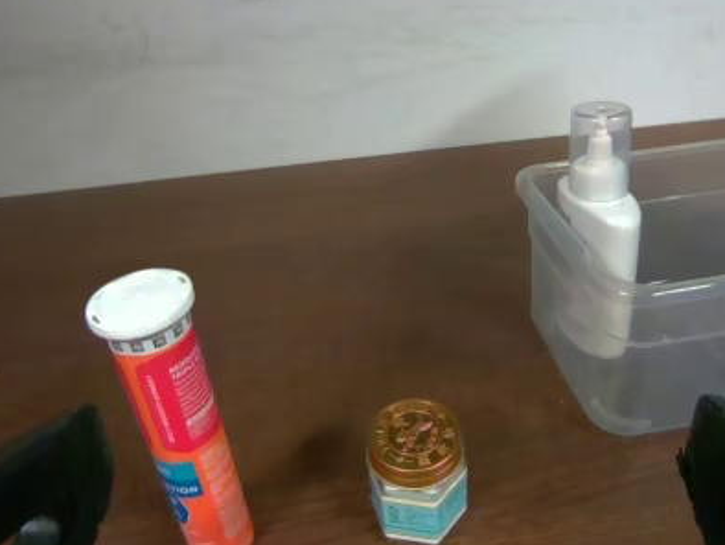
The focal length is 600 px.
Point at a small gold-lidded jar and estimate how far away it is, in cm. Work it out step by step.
Position in the image: (414, 433)
Opposite edges: (370, 472), (466, 472)
Size in the image = 466 - 370 = 96 px
Real size: about 3.9 cm
Distance from the camera = focal length * real size / size in the image = 600 * 3.9 / 96 = 24.4 cm
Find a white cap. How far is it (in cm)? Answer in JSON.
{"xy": [140, 302], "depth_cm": 19.7}
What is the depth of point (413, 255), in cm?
46.3
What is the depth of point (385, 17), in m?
0.567
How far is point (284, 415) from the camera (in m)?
0.327
